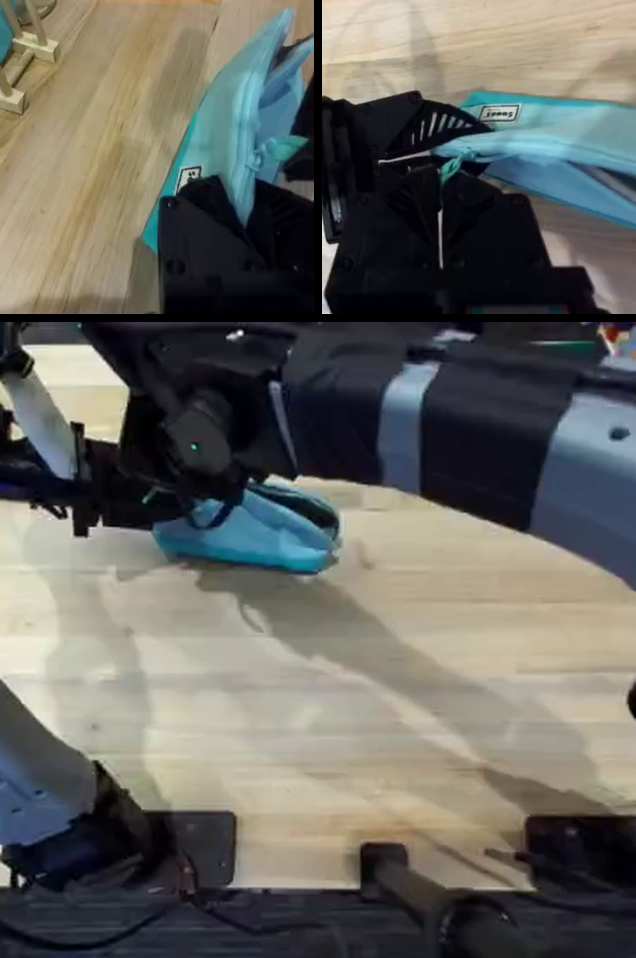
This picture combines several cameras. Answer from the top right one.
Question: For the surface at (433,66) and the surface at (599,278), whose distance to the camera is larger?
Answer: surface at (433,66)

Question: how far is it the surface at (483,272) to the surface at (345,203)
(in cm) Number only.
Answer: 13.7

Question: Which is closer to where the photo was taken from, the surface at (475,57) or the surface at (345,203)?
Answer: surface at (345,203)

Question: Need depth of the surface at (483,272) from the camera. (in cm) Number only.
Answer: 10.7

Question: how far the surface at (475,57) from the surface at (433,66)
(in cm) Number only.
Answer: 5.0

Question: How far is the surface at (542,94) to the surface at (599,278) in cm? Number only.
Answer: 16.9

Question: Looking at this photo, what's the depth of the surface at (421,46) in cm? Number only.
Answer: 34.3

